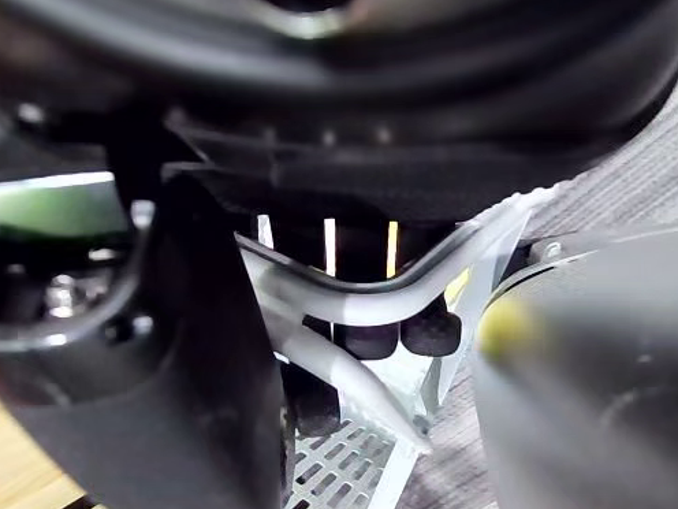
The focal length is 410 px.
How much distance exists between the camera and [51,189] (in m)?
0.05

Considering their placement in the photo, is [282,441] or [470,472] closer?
[282,441]

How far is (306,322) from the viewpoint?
0.296 ft

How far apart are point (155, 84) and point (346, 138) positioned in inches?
0.84

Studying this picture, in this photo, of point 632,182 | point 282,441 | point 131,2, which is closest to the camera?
point 131,2

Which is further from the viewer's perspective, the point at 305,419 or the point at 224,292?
the point at 305,419

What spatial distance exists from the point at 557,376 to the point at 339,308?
95 millimetres

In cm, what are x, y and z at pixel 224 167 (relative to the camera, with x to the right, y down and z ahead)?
(-1.5, -1.1, 5.7)

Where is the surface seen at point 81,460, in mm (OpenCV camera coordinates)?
(-34, 27, 56)

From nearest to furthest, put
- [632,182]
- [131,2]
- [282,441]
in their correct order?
[131,2] < [282,441] < [632,182]

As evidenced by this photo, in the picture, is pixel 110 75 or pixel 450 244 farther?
pixel 450 244

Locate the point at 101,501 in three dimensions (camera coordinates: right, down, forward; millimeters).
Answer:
(-36, 38, 65)

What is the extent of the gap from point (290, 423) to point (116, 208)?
5.5 centimetres

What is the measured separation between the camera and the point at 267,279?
0.08 meters

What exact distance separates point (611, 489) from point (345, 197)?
109mm

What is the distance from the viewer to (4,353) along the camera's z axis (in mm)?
45

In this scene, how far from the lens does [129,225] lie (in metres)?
0.05

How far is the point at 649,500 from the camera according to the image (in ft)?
0.31

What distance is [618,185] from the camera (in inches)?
22.39

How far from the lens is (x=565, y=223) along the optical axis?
0.60 m

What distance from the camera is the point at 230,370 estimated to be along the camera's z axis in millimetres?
59

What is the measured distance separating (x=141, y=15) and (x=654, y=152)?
69.5cm

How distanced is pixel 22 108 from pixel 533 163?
2.46 inches
